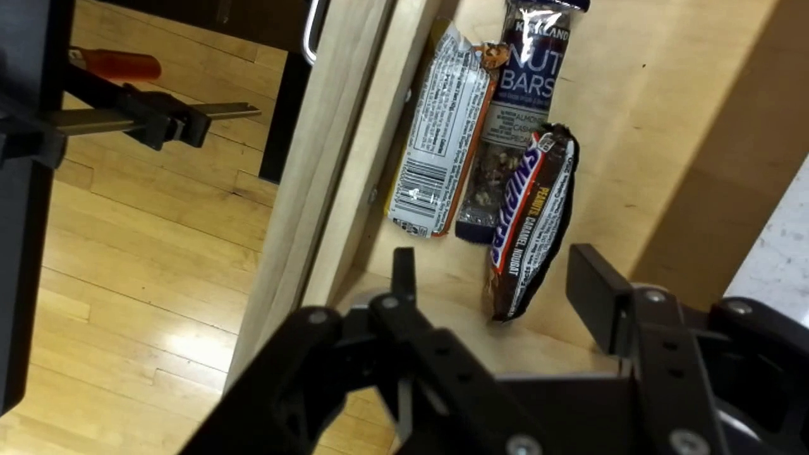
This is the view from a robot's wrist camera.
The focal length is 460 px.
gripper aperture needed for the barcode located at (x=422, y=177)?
2.6 centimetres
